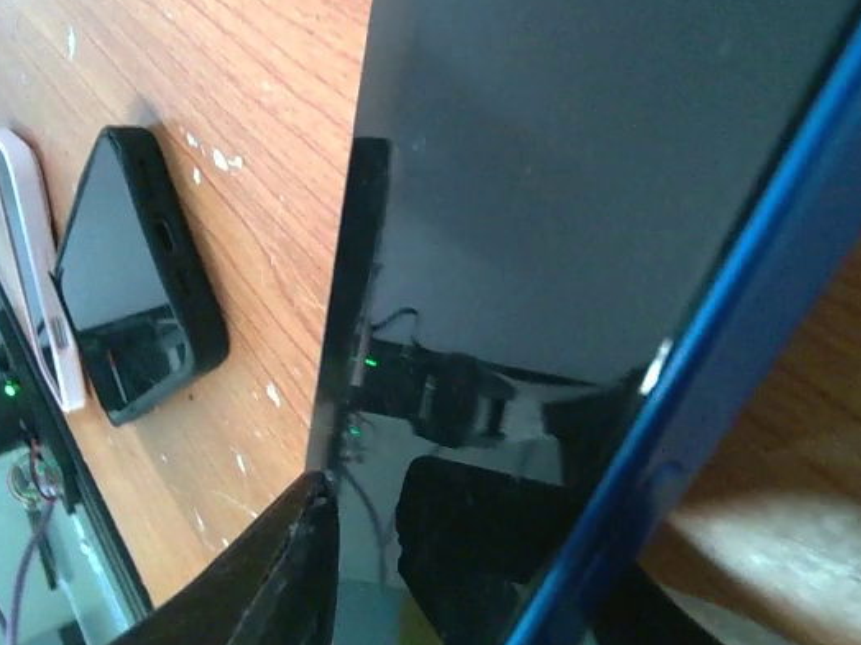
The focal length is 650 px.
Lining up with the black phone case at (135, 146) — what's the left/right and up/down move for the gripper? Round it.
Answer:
Left: 8 cm and up: 2 cm.
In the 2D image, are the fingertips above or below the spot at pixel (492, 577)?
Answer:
Above.
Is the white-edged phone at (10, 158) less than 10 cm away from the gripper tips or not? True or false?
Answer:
False.
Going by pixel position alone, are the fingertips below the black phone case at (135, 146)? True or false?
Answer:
True.
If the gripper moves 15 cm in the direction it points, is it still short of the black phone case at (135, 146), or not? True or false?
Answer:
False.
